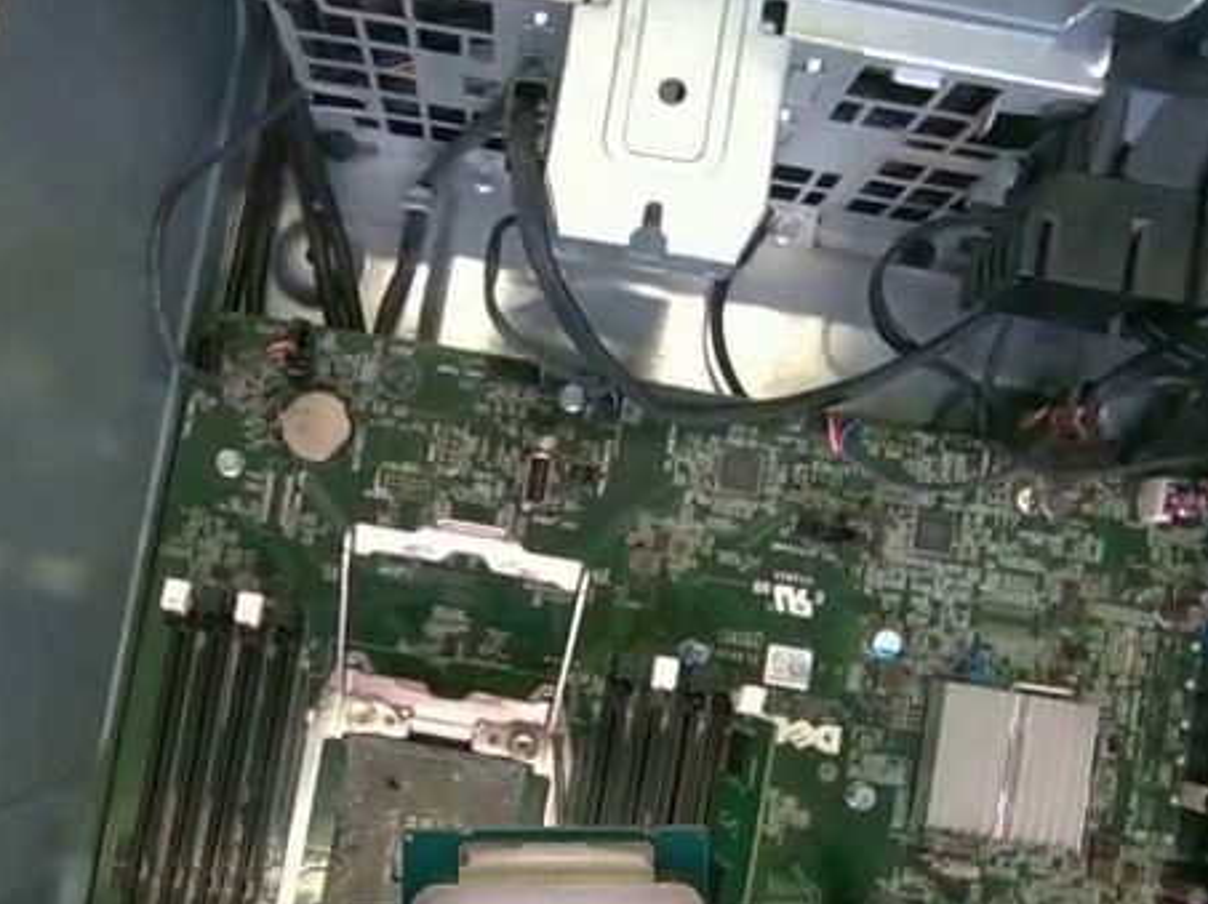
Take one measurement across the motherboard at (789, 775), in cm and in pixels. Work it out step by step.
Physical size: about 30.2 cm
Edge pixels: (132, 674), (1175, 835)
Apparent size = sqrt((1175 - 132)^2 + (835 - 674)^2) = 1055 px
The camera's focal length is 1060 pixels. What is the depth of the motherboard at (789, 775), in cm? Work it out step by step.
Distance from the camera = focal length * physical size / apparent size = 1060 * 30.2 / 1055 = 30.3 cm
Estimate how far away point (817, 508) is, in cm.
30.6
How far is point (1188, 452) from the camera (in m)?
0.301
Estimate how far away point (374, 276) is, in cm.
32.7
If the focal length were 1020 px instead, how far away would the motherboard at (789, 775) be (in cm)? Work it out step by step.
Distance from the camera = focal length * physical size / apparent size = 1020 * 30.2 / 1055 = 29.2 cm
